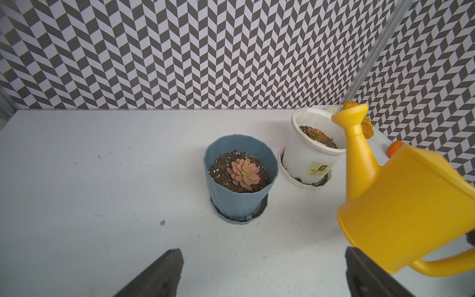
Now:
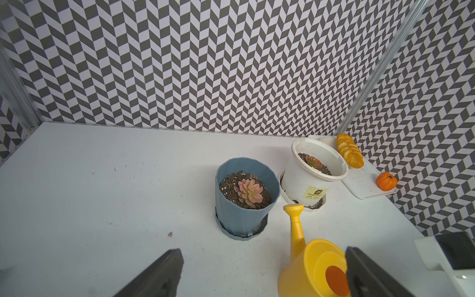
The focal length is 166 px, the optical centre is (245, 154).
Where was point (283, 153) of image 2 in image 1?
[283, 127]
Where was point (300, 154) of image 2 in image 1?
[301, 127]
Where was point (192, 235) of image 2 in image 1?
[186, 221]
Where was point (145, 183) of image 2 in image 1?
[133, 170]
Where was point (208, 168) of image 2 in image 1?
[201, 149]
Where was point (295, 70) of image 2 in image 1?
[294, 29]
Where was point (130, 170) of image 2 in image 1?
[117, 157]
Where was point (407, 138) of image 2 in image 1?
[424, 101]
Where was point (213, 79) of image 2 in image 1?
[200, 48]
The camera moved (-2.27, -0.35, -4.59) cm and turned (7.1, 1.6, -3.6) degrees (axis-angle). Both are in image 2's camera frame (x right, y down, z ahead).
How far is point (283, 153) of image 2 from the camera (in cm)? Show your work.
Match in image 1: (283, 127)
Lens distortion: small
Corrected for the turn = (283, 127) rotated by (-7.1, -1.6, 3.6) degrees = (279, 150)
Disparity in x = 279 - 283 = -4 px, too small to triangulate
Estimated depth ≈ 70.3 cm
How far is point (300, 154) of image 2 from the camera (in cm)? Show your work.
Match in image 1: (301, 127)
Lens distortion: small
Corrected for the turn = (301, 127) rotated by (-7.1, -1.6, 3.6) degrees = (296, 151)
Disparity in x = 296 - 300 = -4 px, too small to triangulate
Estimated depth ≈ 51.7 cm
